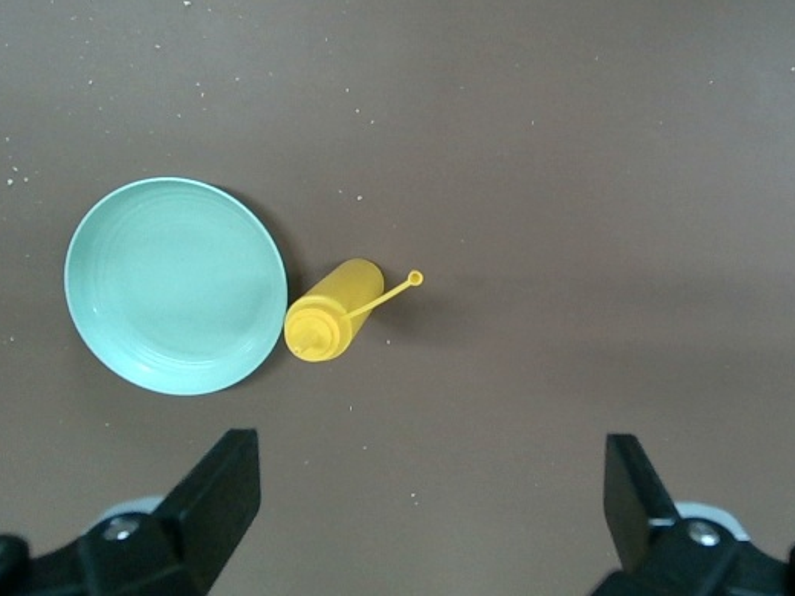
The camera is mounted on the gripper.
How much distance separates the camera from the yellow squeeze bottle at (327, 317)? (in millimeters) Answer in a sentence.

The range from the camera to the yellow squeeze bottle at (327, 317) is 399 millimeters.

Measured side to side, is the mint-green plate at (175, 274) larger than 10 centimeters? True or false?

True.

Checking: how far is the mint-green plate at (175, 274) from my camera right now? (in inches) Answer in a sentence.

From where the picture was taken, the mint-green plate at (175, 274) is about 21.3 inches away.

